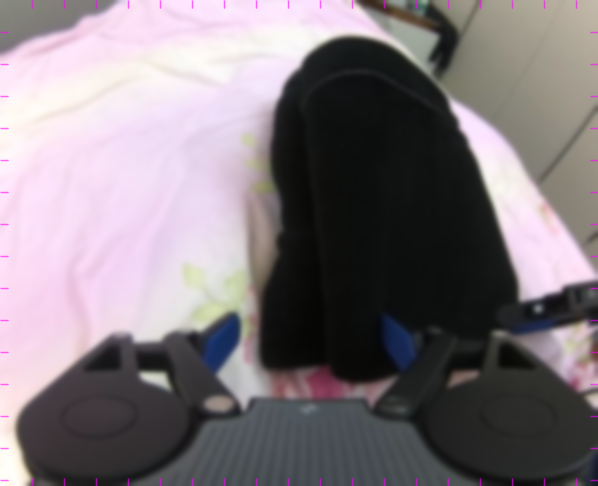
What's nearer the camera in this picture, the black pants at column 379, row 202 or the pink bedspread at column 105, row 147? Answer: Looking at the black pants at column 379, row 202 and the pink bedspread at column 105, row 147, what sits nearer the lens is the black pants.
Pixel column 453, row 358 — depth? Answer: The estimated depth of pixel column 453, row 358 from the camera is 8.5 cm.
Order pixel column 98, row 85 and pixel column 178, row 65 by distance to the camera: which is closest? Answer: Between pixel column 98, row 85 and pixel column 178, row 65, the one closer to the camera is pixel column 98, row 85.
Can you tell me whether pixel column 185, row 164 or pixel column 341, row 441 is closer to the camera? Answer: In the comparison between pixel column 185, row 164 and pixel column 341, row 441, the closer to the camera is pixel column 341, row 441.
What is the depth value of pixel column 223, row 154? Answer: Looking through the camera, pixel column 223, row 154 is about 24.2 cm away.
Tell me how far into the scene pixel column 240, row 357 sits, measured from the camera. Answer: Pixel column 240, row 357 sits 15.1 cm from the camera.
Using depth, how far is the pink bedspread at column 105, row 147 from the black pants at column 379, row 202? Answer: As the crow flies, the pink bedspread at column 105, row 147 to the black pants at column 379, row 202 is 25.4 cm.
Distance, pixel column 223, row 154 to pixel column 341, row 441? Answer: The segment joining pixel column 223, row 154 and pixel column 341, row 441 has a length of 23.6 cm.
